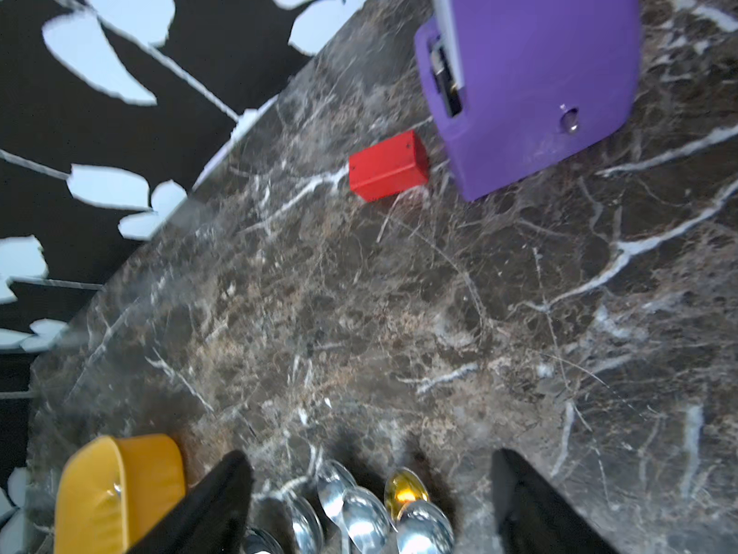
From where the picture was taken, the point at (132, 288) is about 48.5 centimeters away.
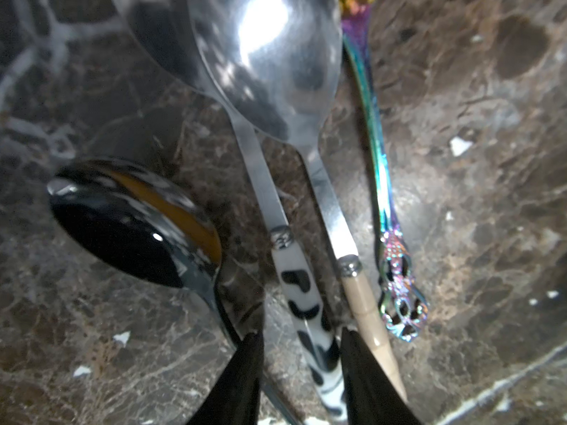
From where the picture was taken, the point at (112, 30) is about 7.0 centimeters away.
